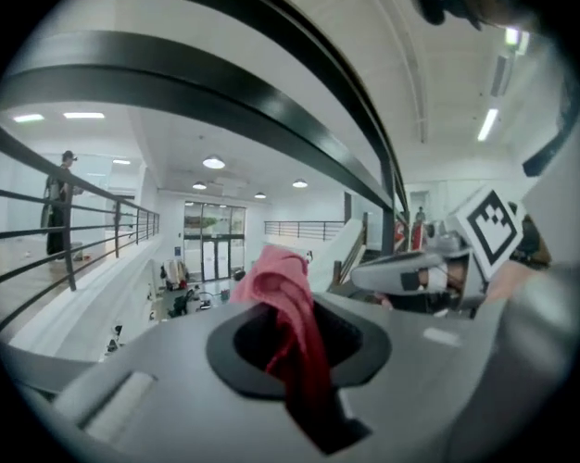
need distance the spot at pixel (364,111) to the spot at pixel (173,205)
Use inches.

around 290.0 inches

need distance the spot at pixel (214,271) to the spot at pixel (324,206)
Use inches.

around 257.1 inches

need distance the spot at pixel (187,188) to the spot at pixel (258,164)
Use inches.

around 153.3 inches

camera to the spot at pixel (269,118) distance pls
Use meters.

around 0.105 meters

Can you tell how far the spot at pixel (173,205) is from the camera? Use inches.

around 202.7 inches

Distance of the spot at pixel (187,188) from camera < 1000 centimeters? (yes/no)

yes

